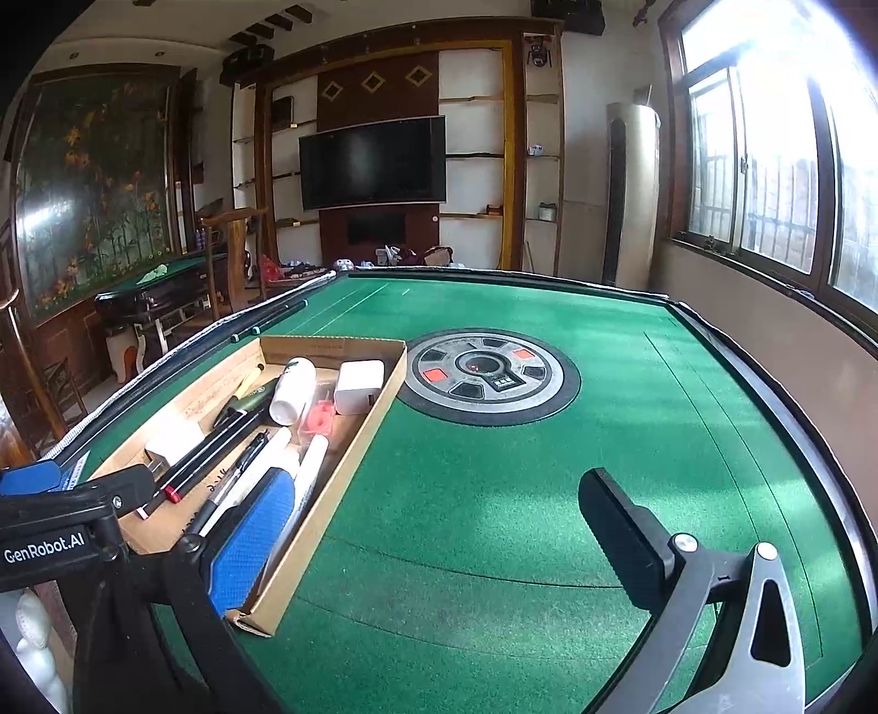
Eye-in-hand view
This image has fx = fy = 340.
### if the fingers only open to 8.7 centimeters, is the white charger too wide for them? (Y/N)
N

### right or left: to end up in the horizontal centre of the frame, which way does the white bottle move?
right

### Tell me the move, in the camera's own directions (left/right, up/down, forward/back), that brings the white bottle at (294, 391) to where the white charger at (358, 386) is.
right: 6.0 centimeters, then up: 0.5 centimeters, then forward: 1.0 centimeters

